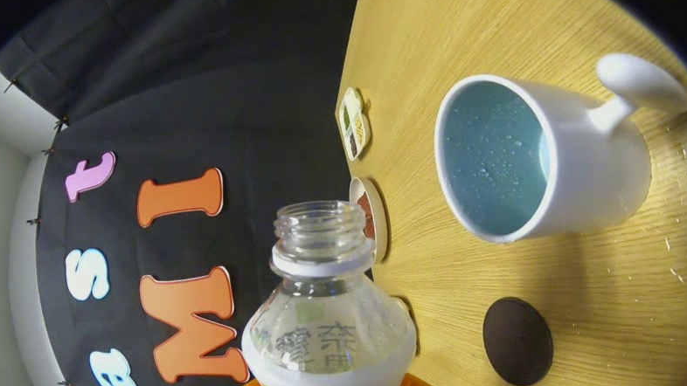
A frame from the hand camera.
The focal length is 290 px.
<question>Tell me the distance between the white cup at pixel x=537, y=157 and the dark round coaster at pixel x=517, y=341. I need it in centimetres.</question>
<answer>18.3</answer>
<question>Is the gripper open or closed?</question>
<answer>Apparently closed around a bottle</answer>
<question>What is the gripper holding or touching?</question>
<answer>It seems to be holding a clear plastic bottle with no cap, though the gripper's fingers are barely visible.</answer>
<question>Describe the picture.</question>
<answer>An open clear bottle is near a white mug with liquid in it on a wooden table, with a dark round coaster, small dishes, and a black backdrop with colorful letters.</answer>
